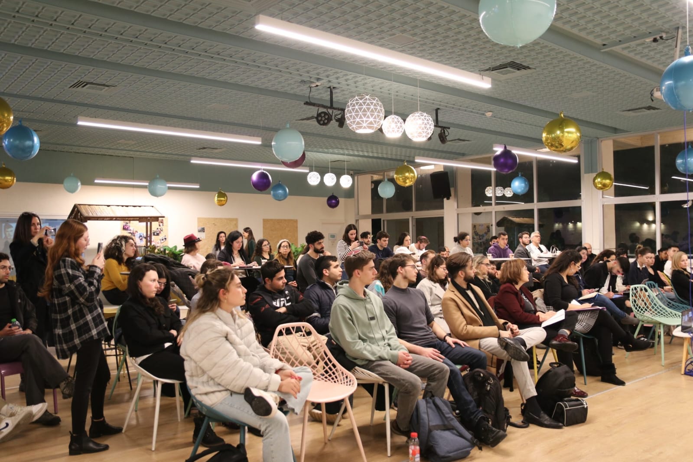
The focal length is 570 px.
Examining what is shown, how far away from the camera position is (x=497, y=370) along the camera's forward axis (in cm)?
518

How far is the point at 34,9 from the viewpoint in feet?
17.5

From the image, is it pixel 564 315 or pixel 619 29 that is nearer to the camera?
pixel 564 315

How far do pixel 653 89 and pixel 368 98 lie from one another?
4.34 m

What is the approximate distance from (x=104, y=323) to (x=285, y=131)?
3.86m

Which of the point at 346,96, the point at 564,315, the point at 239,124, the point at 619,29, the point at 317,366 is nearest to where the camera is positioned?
the point at 317,366

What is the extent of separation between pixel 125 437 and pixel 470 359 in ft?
8.40

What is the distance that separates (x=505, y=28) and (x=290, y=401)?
2.44 metres

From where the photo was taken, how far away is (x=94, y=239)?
1404cm

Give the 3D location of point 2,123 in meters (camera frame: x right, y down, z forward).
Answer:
(-3.00, -0.94, 4.96)

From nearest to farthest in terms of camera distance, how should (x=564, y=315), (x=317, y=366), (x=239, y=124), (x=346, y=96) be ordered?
(x=317, y=366) → (x=564, y=315) → (x=346, y=96) → (x=239, y=124)

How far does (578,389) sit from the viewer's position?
4.89 metres

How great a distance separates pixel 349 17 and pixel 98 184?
10.5m

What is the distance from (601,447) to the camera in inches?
151

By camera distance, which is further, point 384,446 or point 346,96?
point 346,96

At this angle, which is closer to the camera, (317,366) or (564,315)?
(317,366)

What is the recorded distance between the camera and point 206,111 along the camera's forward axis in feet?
31.3

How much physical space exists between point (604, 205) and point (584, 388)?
794 centimetres

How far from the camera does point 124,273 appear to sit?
17.2 feet

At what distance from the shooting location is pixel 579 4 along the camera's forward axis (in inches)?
217

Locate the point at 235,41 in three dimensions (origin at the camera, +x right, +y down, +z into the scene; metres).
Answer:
(-1.22, -2.08, 6.24)

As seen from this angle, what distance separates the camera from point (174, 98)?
8.58 m

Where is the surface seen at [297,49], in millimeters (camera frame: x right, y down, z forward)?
(-578, -2128, 6668)
